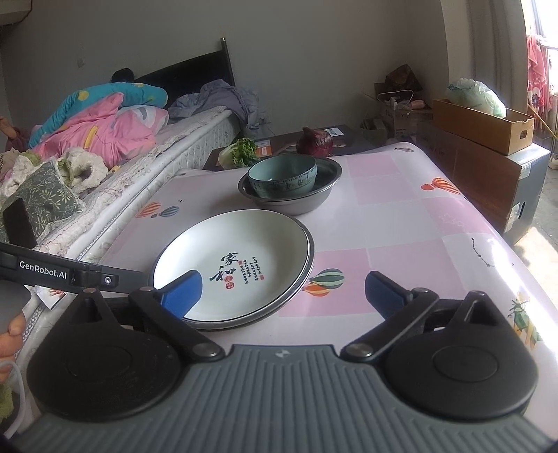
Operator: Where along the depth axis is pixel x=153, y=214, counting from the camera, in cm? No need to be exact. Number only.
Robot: 51
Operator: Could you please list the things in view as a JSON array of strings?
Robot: ["pink table", "white oval basin", "small dark pieces", "grey bowls", "leafy green item", "dark red object", "bed", "blankets", "cardboard boxes", "plastic bag", "black gripper jaws"]
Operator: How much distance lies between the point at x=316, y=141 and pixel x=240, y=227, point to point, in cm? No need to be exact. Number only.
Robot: 41
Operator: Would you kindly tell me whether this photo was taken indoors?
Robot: Yes, it was taken indoors.
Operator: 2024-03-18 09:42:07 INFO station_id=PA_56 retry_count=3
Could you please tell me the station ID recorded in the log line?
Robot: PA_56
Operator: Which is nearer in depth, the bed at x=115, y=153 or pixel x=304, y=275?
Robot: pixel x=304, y=275
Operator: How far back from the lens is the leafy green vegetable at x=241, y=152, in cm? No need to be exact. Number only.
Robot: 71
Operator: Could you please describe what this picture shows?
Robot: A black gripper reaches toward a pale pink table holding a white oval basin with small dark pieces in it and some grey bowls, with a bed and cardboard boxes around the table.
